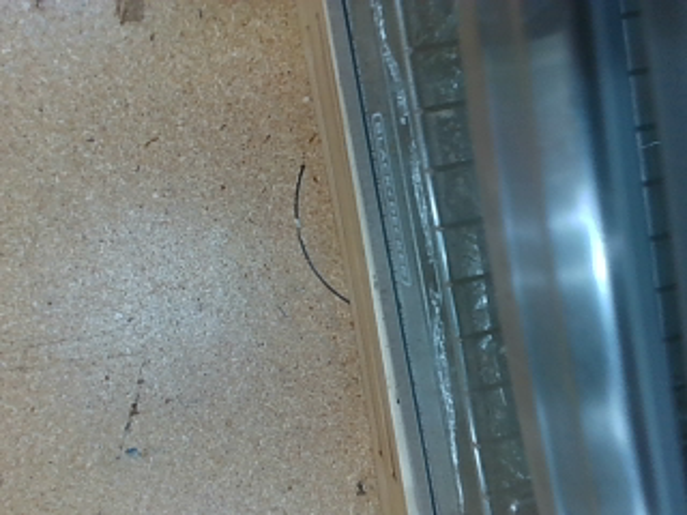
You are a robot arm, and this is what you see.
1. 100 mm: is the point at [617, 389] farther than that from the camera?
Nope.
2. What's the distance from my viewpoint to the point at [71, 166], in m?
About 0.30 m.
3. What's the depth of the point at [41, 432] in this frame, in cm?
About 32 cm.
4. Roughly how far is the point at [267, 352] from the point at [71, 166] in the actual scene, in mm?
About 128 mm.
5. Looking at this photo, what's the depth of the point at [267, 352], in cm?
About 33 cm.
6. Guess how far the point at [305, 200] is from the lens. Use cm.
About 33 cm.
